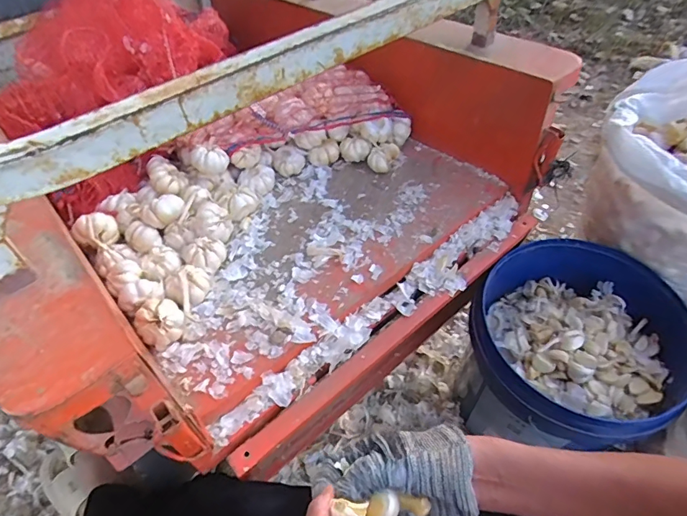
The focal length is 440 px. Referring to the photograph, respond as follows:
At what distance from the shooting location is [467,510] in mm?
337

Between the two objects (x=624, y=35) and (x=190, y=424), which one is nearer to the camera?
(x=190, y=424)

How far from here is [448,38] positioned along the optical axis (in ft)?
2.368

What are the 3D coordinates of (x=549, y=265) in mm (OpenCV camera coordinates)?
(362, 13, 771)

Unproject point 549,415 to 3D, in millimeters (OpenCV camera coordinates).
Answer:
(273, 209, 582)

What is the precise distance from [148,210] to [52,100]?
0.981 feet

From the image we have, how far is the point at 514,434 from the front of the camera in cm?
70.6

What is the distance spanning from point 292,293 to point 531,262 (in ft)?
1.408

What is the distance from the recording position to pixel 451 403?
87.8 centimetres

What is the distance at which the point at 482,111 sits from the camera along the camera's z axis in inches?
28.84

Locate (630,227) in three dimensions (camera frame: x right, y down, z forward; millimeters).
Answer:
(438, -46, 671)

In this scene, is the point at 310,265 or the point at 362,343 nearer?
the point at 362,343

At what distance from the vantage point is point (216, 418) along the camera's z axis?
513 millimetres

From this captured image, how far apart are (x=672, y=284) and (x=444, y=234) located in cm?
36.0

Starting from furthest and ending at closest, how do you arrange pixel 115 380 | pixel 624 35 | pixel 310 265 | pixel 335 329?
pixel 624 35, pixel 310 265, pixel 335 329, pixel 115 380

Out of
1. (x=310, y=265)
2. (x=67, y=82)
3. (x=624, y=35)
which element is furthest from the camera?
(x=624, y=35)

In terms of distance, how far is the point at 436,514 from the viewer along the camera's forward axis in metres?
0.343

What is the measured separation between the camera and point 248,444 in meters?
0.513

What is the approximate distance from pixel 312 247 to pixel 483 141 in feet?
1.210

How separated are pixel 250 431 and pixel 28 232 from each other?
0.327 metres

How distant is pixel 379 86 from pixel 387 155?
13.6 cm

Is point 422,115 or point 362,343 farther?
point 422,115

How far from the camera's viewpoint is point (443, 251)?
67.6cm
